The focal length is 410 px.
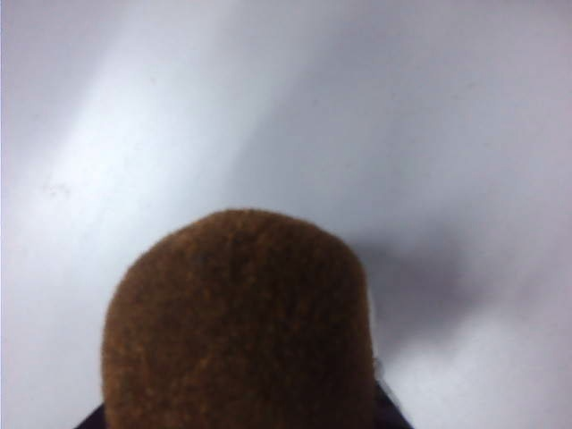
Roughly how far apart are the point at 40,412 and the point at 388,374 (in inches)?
7.33

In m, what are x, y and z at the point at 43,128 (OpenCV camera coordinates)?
(-0.128, -0.044, 0.210)

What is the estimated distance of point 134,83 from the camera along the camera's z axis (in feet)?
0.642

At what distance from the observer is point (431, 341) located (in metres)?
0.168

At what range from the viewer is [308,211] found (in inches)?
6.98

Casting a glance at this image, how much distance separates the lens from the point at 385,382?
6.85 inches

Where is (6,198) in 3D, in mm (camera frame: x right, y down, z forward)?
(-152, -8, 218)

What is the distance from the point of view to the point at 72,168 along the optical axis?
0.207m

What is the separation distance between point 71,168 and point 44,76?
50 mm

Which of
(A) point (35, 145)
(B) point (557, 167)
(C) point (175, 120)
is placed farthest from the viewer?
(A) point (35, 145)

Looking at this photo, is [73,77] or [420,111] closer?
[420,111]

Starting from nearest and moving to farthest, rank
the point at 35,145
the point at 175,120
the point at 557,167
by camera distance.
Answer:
1. the point at 557,167
2. the point at 175,120
3. the point at 35,145

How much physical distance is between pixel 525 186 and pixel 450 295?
0.168ft

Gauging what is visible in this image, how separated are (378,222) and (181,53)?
11.8 cm

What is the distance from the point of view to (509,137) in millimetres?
157

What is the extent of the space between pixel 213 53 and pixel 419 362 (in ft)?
0.531

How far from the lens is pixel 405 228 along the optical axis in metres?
0.168

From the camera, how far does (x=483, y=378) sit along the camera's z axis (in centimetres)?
16.4

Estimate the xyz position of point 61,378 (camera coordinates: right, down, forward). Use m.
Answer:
(-0.121, 0.087, 0.214)

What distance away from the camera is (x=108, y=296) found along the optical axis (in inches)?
8.06

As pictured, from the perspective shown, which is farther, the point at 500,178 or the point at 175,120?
the point at 175,120

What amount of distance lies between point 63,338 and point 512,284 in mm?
215

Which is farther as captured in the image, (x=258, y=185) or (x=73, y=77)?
(x=73, y=77)
